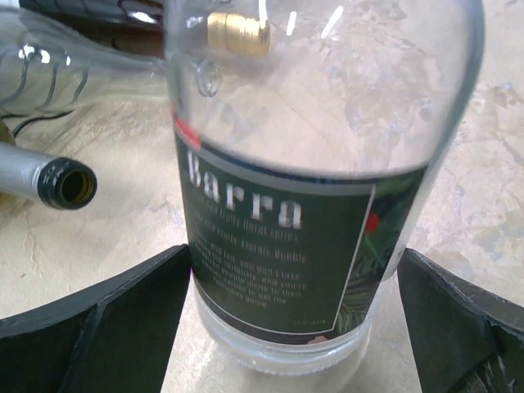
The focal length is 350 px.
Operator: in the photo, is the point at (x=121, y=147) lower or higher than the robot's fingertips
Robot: Higher.
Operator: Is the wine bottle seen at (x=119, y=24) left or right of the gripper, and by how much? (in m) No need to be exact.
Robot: Left 0.16 m.
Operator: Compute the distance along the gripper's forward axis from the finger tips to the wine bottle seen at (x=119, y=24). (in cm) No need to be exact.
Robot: Roughly 24 cm.
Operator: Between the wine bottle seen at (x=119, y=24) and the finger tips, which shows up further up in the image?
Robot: The wine bottle seen at (x=119, y=24).
